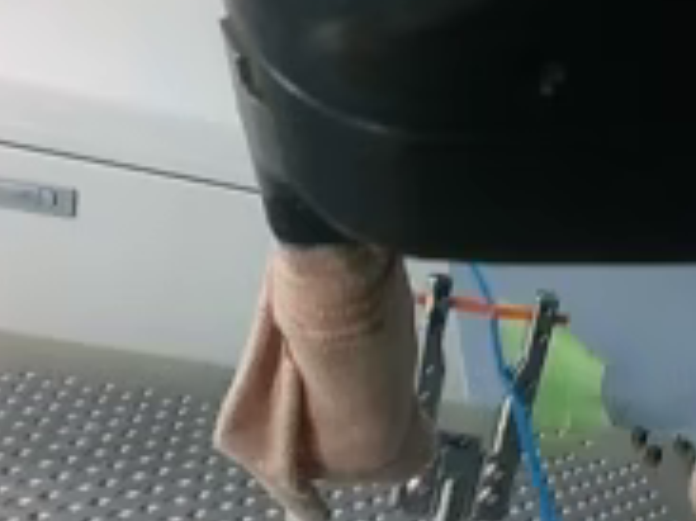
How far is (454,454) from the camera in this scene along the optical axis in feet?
0.964

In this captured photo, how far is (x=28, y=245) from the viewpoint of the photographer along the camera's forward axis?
1143 mm

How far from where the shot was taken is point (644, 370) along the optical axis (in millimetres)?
865

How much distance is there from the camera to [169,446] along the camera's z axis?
57.1 cm

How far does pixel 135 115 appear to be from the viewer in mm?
1298

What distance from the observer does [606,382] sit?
0.845 m

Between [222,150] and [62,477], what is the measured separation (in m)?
0.731

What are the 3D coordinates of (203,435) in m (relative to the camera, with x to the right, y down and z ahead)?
(-0.072, 0.088, 0.589)

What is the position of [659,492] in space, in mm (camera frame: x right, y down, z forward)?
(172, 128, 620)

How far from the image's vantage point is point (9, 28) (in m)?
1.290

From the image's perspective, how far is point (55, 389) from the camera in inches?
24.39

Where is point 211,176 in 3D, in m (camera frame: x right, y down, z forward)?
(-0.128, -0.078, 1.140)

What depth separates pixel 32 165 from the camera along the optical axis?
3.697 ft
